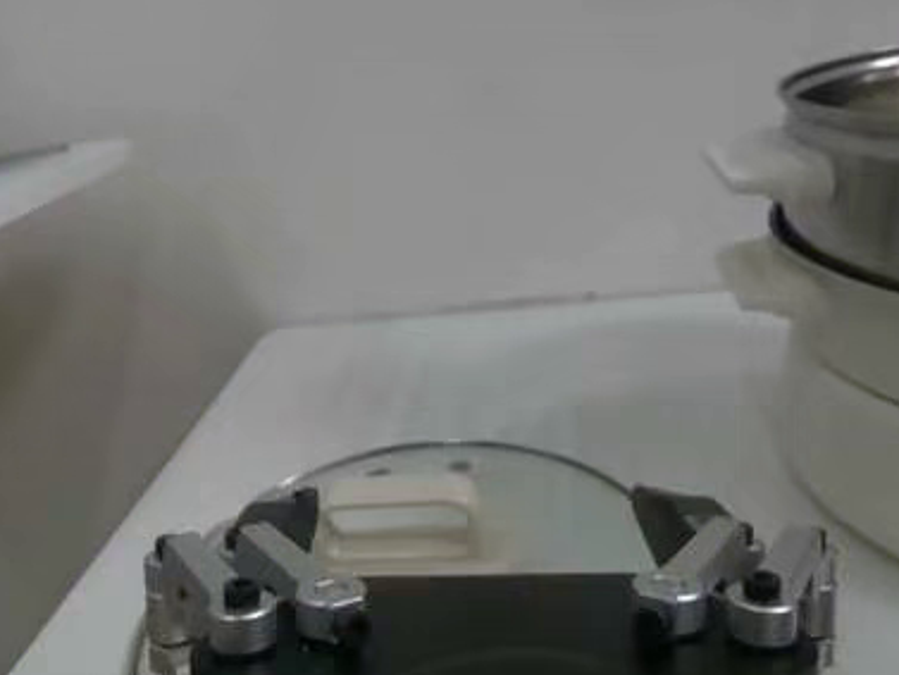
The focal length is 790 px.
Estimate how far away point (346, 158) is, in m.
0.728
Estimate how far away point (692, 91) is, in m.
0.668
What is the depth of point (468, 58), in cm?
68.0
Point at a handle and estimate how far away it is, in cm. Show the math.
Pixel: (766, 165)
Opposite edges: (711, 166), (831, 166)
Span in the image = 831 - 711 = 120 px
True span ~ 5.5 cm
Depth = focal length * true span / span in the image = 790 * 5.5 / 120 = 36.2 cm
